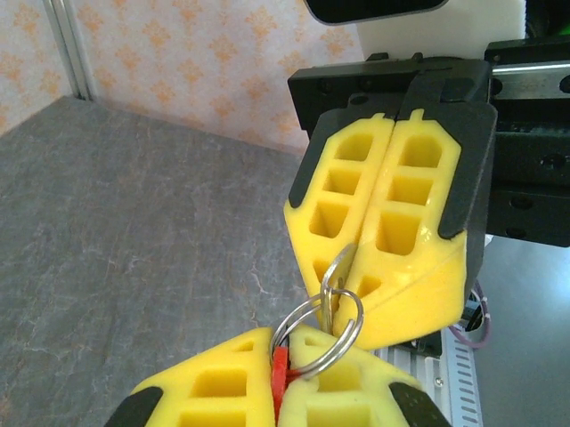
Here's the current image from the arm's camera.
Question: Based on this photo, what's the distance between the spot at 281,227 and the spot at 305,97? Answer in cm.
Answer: 45.5

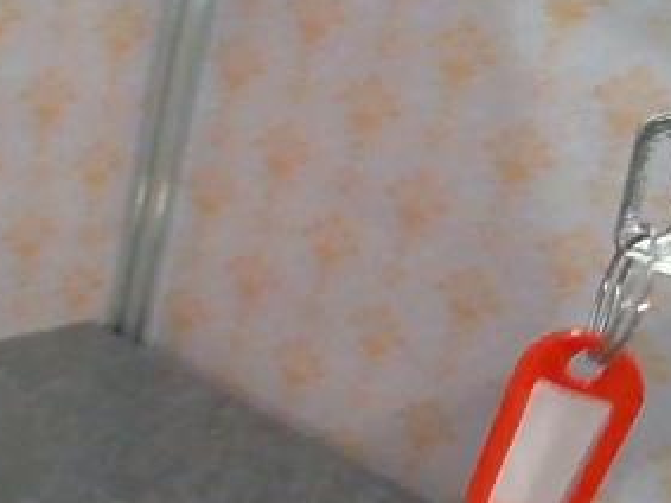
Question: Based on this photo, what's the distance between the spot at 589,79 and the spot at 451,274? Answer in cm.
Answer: 18.8

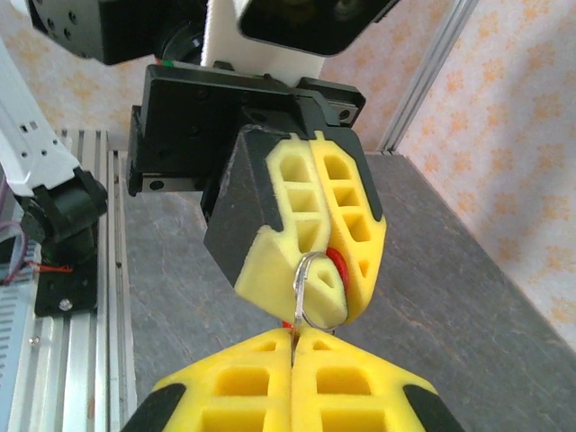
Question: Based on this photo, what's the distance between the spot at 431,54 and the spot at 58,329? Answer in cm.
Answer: 90.5

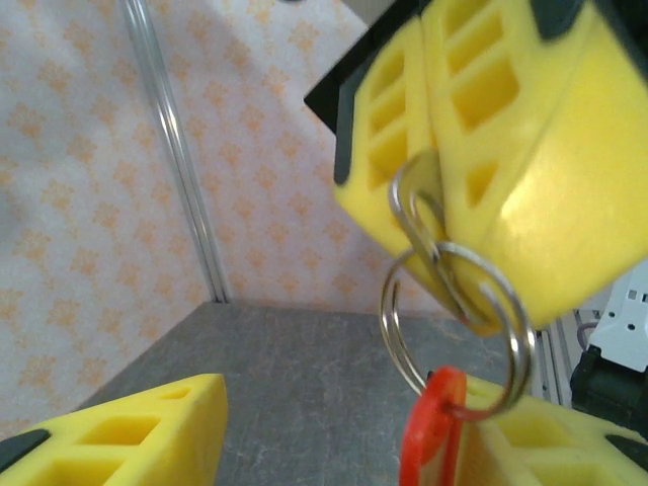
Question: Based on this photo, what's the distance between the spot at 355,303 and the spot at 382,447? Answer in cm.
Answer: 39.1

